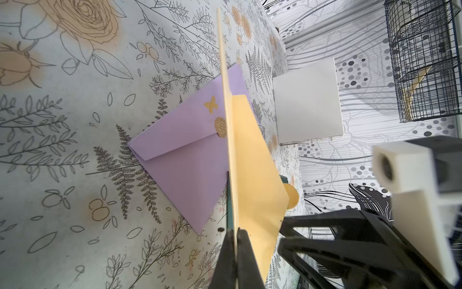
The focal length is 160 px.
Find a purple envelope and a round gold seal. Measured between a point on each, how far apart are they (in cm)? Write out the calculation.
Purple envelope: at (180, 149), depth ≈ 15.9 cm
Round gold seal: at (220, 122), depth ≈ 21.9 cm
Difference across the image ≈ 4.7 cm
Depth difference = 21.9 - 15.9 = 6.0 cm
Total distance = sqrt(difference across the image^2 + depth difference^2) = sqrt(4.7^2 + 6.0^2) = 7.6 cm
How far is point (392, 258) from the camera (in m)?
0.11
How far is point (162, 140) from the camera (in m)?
0.14
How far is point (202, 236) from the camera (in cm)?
17.4
